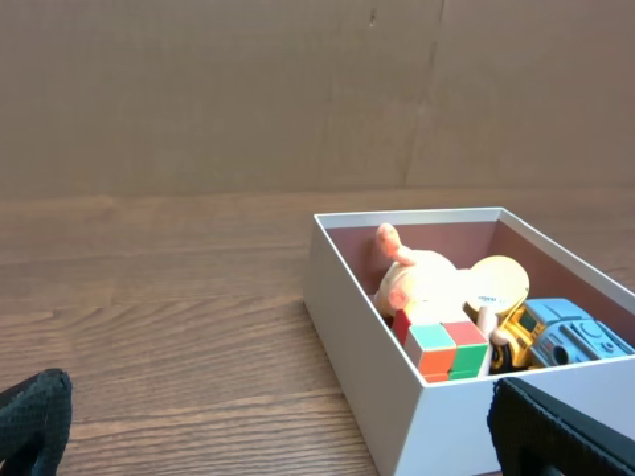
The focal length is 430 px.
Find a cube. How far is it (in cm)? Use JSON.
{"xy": [430, 348], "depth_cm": 29.0}
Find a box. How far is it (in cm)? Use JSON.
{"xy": [421, 418], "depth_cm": 21.9}
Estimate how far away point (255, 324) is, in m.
0.374
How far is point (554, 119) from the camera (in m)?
0.683
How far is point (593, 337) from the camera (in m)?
0.280
